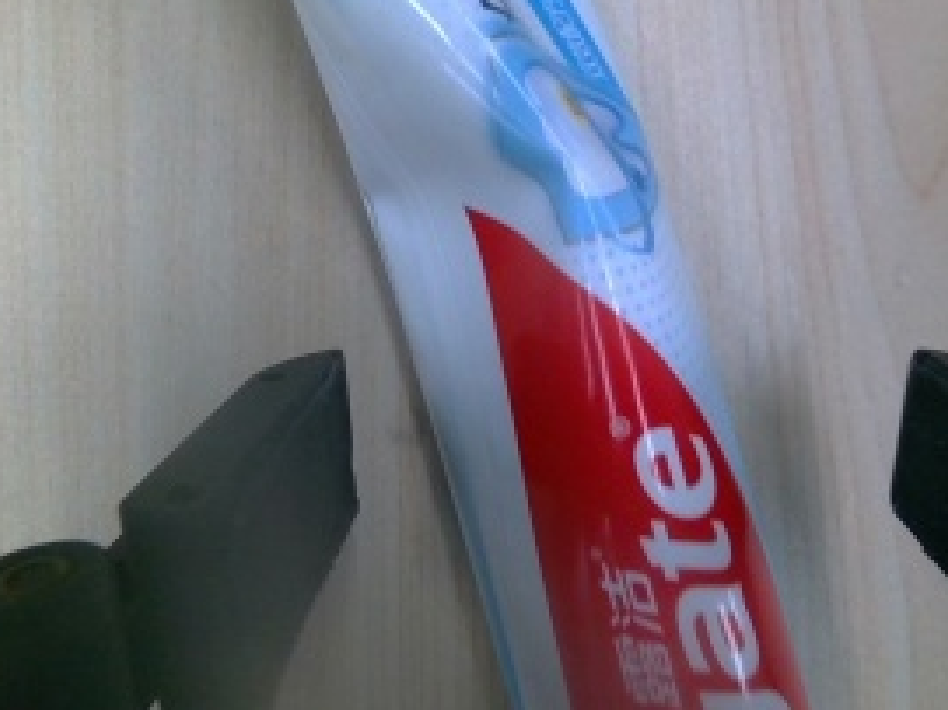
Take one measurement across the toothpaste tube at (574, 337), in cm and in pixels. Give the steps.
True size ≈ 3.7 cm
Opposite edges: (425, 385), (692, 300)
Size in pixels = √((692 − 425)² + (385 − 300)²) = 280 px
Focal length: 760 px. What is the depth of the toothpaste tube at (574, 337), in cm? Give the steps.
Depth = focal length × true size / size in pixels = 760 × 3.7 / 280 = 10.0 cm
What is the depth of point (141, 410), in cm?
12.1
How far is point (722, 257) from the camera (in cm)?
12.7
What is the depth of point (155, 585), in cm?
6.3
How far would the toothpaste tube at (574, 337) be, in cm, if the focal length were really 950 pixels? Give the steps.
Depth = focal length × true size / size in pixels = 950 × 3.7 / 280 = 12.6 cm
